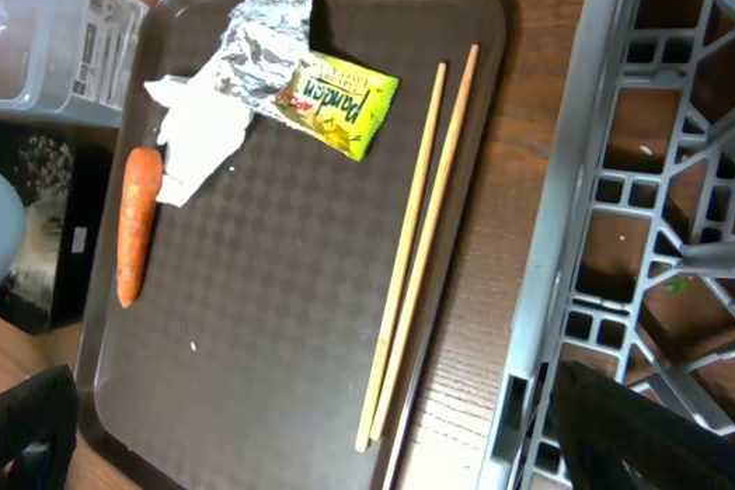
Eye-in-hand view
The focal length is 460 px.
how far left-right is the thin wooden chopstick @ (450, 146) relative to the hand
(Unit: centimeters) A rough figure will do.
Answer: 7 centimeters right
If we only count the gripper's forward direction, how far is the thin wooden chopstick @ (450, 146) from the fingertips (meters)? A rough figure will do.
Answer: ~0.19 meters
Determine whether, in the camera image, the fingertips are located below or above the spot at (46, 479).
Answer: Above
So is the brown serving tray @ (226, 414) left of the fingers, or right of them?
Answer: Left
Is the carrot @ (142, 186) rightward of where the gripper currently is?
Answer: No
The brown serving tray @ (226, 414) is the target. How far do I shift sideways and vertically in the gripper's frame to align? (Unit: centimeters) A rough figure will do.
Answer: 7 centimeters left, 19 centimeters down
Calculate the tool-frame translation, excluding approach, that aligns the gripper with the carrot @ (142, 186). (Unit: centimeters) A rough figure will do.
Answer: 14 centimeters left, 5 centimeters down
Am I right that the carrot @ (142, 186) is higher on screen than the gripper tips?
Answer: Yes
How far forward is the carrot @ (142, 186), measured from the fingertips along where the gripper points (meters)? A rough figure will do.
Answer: ~0.28 meters
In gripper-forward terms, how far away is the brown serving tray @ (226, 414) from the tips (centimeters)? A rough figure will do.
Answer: ~18 centimeters
